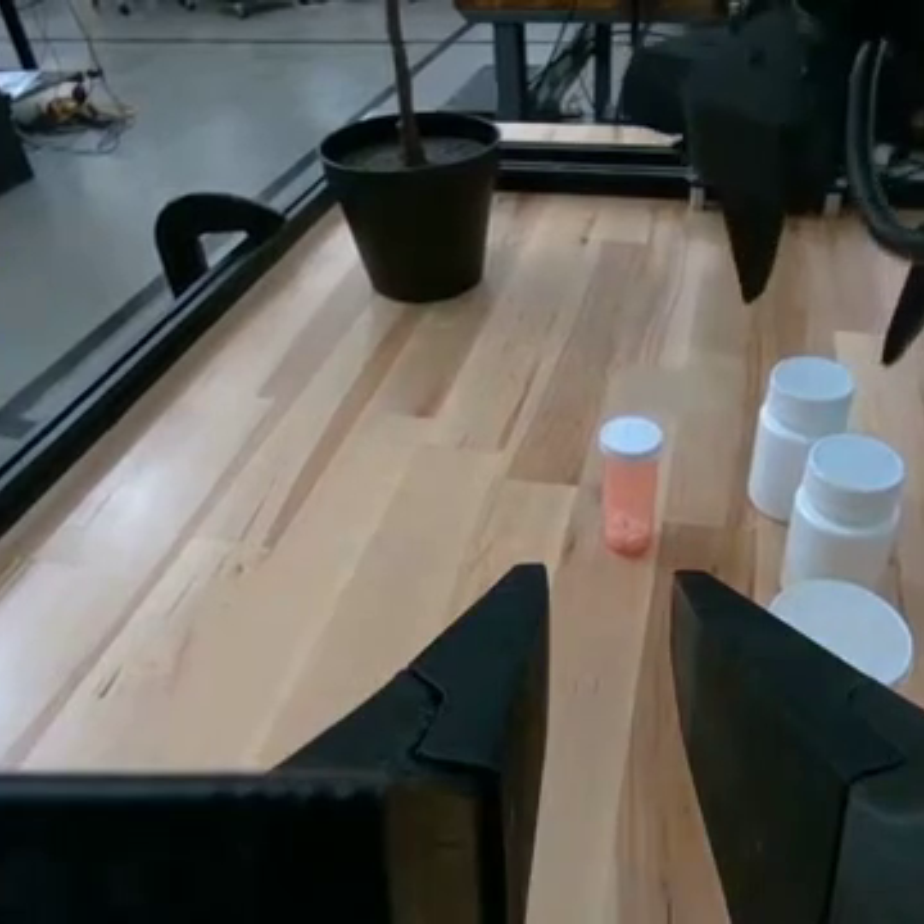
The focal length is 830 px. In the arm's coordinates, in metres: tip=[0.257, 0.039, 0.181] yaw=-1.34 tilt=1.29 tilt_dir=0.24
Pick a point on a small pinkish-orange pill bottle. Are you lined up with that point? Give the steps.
Small pinkish-orange pill bottle: at (632, 437)
Spot straight below the gripper: below the picture
Offset right in the picture ≈ 0.020 m
Offset up in the picture ≈ 0.212 m
Picture right, in the arm's axes = (cos(yaw), sin(yaw)) = (cos(-1.34), sin(-1.34)) = (0.229, -0.973)
Picture up, in the arm's axes = (-sin(yaw), cos(yaw)) = (0.973, 0.229)
Move = offset right * picture right + offset up * picture up = 0.020 * (0.229, -0.973) + 0.212 * (0.973, 0.229) = (0.211, 0.029) m
Goal = tip + move = (0.257, 0.039) + (0.211, 0.029) = (0.468, 0.068) m
Length of the move = sqrt(0.211^2 + 0.029^2) = 0.213 m
Lined up (within 0.02 m)? 0.213 >= 0.02, so no
